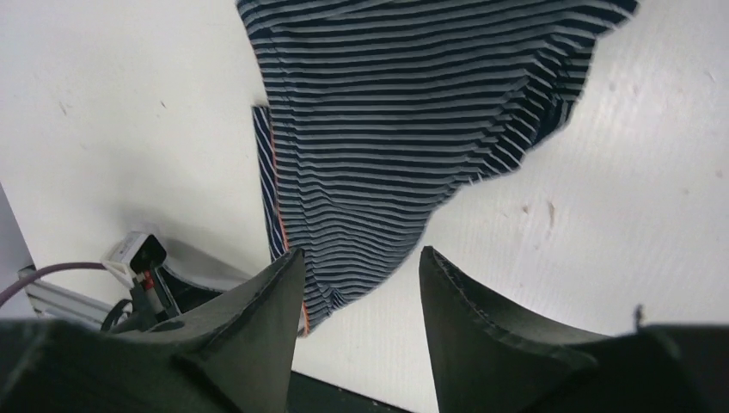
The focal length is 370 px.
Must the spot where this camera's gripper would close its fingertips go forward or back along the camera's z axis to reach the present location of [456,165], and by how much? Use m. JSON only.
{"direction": "forward", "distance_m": 0.089}

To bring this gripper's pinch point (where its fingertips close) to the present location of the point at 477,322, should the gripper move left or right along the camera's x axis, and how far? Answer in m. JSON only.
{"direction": "right", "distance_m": 0.025}

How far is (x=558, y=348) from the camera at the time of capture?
0.043 metres

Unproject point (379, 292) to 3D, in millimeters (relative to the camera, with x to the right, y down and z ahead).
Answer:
(13, 74, 317)

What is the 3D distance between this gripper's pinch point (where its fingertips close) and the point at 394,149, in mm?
114

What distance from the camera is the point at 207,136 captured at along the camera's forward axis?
31.2 cm

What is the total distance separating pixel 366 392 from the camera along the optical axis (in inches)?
14.83

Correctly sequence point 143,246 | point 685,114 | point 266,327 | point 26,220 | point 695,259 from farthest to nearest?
point 26,220
point 143,246
point 695,259
point 685,114
point 266,327

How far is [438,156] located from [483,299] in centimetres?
15.9

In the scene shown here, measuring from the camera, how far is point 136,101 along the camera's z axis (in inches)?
12.76

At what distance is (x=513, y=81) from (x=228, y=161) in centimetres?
23.0

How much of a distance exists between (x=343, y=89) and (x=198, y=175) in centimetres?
17.0

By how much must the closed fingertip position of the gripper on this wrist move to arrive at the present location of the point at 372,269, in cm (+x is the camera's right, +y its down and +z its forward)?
(0.8, 3.3, 14.1)

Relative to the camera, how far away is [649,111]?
20.1cm

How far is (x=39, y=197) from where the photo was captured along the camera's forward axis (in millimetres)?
436

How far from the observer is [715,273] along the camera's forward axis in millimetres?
223

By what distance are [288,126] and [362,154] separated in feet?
0.196

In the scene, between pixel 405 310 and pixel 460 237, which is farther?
pixel 405 310

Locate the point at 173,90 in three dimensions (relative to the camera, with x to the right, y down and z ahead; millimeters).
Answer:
(-159, -95, 306)

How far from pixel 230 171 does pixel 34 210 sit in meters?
0.322

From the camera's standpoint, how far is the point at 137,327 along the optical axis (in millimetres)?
307

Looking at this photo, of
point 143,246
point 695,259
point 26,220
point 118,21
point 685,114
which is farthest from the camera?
point 26,220

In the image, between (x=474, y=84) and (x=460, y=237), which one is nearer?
(x=474, y=84)

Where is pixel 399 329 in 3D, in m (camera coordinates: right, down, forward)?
(0.031, 0.111, 0.327)

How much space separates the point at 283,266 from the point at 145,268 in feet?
1.036

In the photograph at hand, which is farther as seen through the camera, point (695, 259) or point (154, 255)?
point (154, 255)

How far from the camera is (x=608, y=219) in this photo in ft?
0.759
